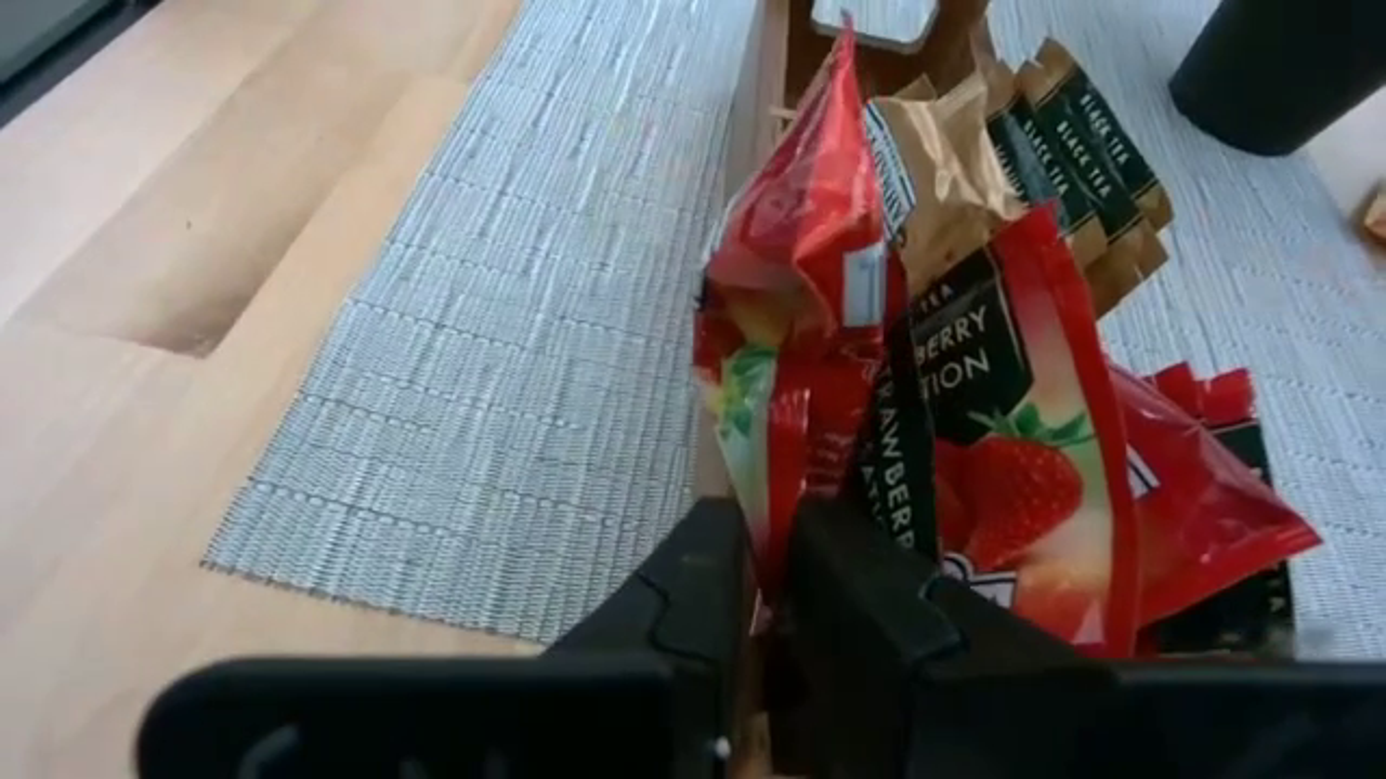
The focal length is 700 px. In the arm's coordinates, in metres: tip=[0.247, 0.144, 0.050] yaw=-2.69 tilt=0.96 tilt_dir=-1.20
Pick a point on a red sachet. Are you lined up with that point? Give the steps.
Red sachet: pixel (791, 282)
Spot straight below the gripper: (763, 512)
Offset right in the image ≈ 0.000 m
Offset up in the image ≈ 0.023 m
Image right, in the arm's axes = (cos(yaw), sin(yaw)) = (cos(-2.69), sin(-2.69)) = (-0.900, -0.436)
Image up, in the arm's axes = (-sin(yaw), cos(yaw)) = (0.436, -0.900)
Move = offset right × image right + offset up × image up = 0.000 × (-0.900, -0.436) + 0.023 × (0.436, -0.900) = (0.010, -0.021) m
Target = tip + move = (0.247, 0.144) + (0.010, -0.021) = (0.257, 0.123) m
Length of the move = √(0.010² + (-0.021)²) = 0.023 m
Lined up (within 0.02 m)? 0.023 ≥ 0.02, so no
